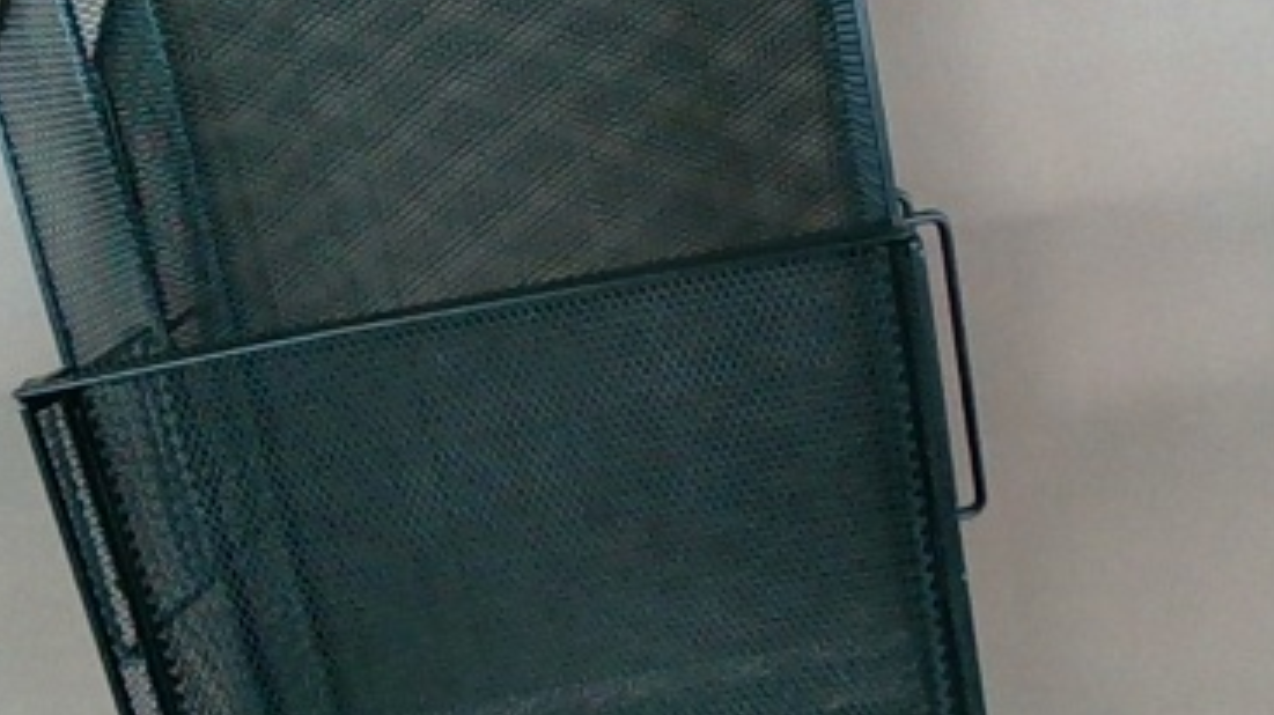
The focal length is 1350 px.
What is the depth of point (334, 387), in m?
0.515
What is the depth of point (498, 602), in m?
0.536
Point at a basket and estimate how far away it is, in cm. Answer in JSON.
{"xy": [494, 425], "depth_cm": 52.0}
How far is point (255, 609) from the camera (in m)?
0.486
